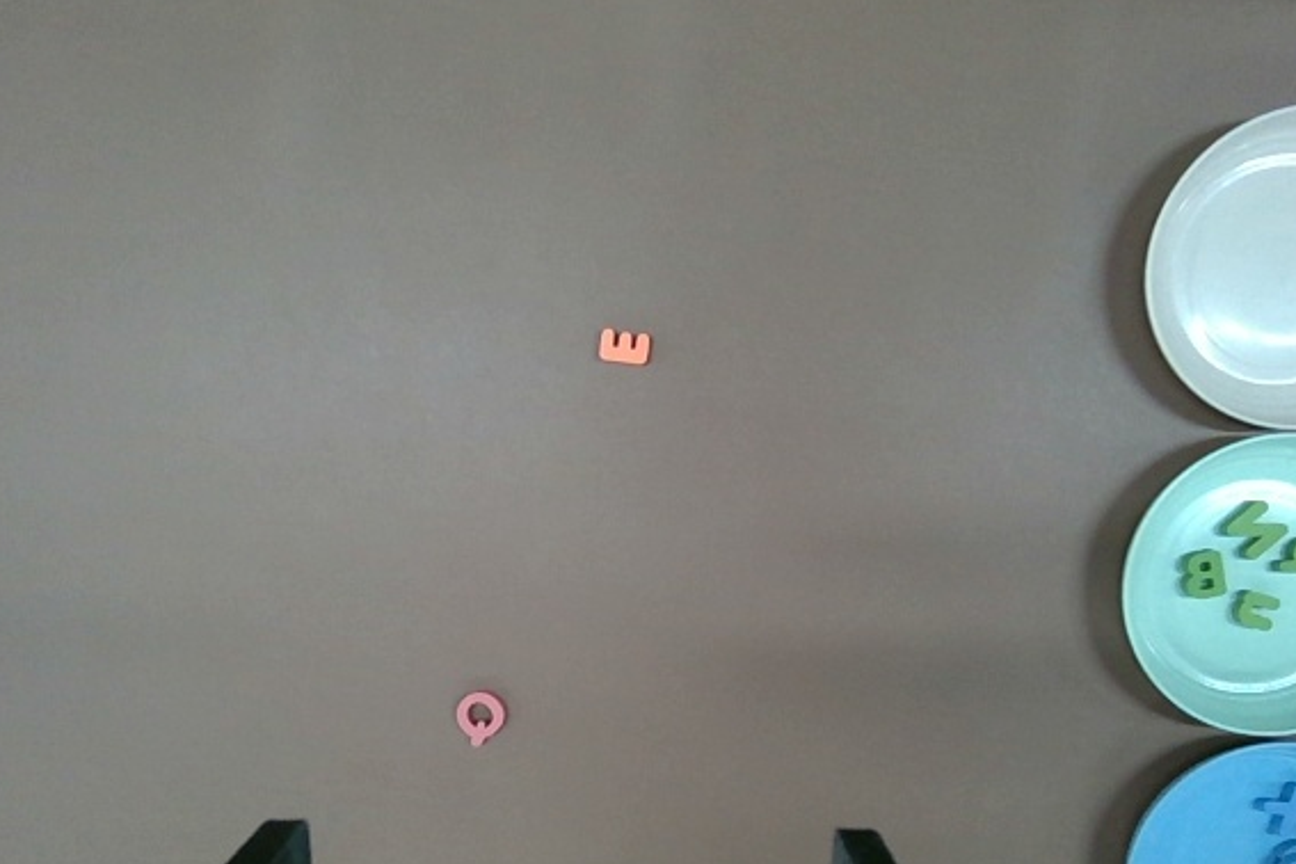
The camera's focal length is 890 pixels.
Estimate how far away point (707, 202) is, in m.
0.58
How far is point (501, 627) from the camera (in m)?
0.61
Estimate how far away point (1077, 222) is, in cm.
57.3
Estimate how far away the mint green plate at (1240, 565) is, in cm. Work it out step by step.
Real size: about 19.1 cm
Opposite edges: (1237, 442), (1237, 732)
Apparent size = 732 - 442 = 290 px
Distance from the camera = focal length * real size / apparent size = 890 * 19.1 / 290 = 58.6 cm
